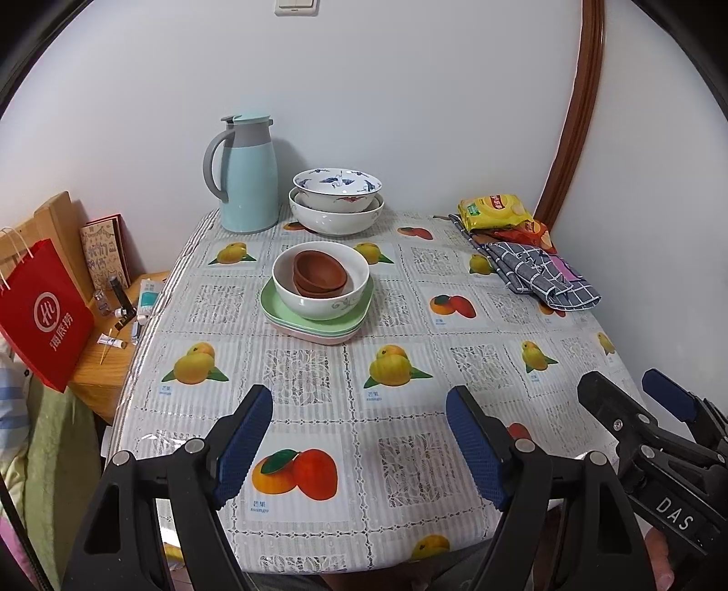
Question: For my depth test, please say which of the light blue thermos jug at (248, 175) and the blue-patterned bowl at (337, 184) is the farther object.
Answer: blue-patterned bowl

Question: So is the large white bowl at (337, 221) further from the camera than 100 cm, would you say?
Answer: No.

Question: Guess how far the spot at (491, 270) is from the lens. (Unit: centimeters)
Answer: 53.7

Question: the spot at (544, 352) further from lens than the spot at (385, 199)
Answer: No.

